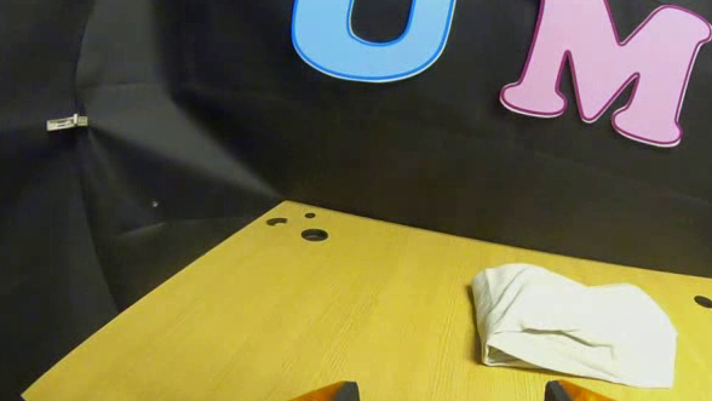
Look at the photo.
Need the closer of pixel (148,384) and pixel (561,145) to the camera. Answer: pixel (148,384)
If I'm looking through this camera, how far away is pixel (217,55) in cm? Leave out the unit. Answer: 74.3
Let me know the depth of pixel (639,188). (Unit: cm) Leave out the unit. Answer: 59.5
Which one's further back, pixel (395,82) or pixel (415,235)? Answer: pixel (415,235)
